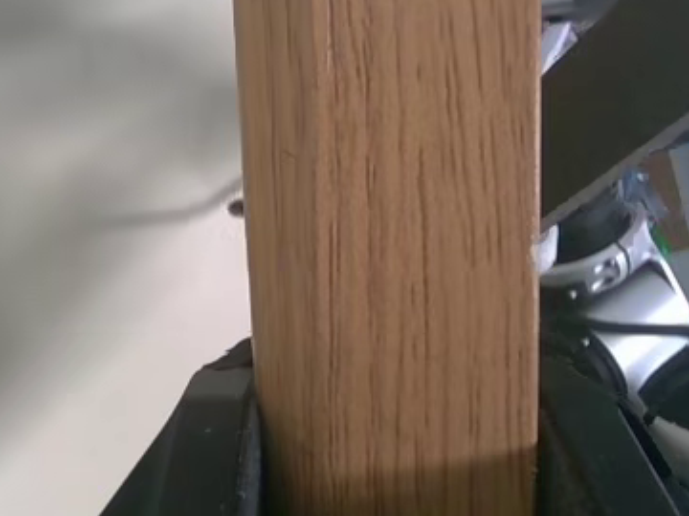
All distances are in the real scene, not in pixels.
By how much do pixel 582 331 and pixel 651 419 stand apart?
0.050m

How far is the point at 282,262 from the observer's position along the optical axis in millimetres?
73

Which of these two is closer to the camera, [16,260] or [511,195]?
[511,195]

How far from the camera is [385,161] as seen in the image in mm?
70

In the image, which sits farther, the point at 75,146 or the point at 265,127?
the point at 75,146

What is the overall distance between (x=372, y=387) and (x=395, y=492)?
0.010m

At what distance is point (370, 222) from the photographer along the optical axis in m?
0.070

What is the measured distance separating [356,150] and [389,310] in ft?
0.049

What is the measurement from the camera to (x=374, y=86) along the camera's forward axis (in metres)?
0.070

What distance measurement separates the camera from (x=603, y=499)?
6.3cm

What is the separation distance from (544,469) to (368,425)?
0.058 feet

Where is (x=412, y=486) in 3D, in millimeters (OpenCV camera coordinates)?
(6, 22, 70)

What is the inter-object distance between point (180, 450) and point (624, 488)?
0.040m

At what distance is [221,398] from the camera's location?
0.078 metres

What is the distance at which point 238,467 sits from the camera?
0.222ft

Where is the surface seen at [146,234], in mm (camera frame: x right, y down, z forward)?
(-69, -8, 264)

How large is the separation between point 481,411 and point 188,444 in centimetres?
2.8

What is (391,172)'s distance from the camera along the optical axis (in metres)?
0.070

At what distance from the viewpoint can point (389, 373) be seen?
0.070 meters

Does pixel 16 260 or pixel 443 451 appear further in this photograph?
pixel 16 260

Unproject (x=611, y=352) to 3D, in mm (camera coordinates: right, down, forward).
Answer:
(124, 44, 354)
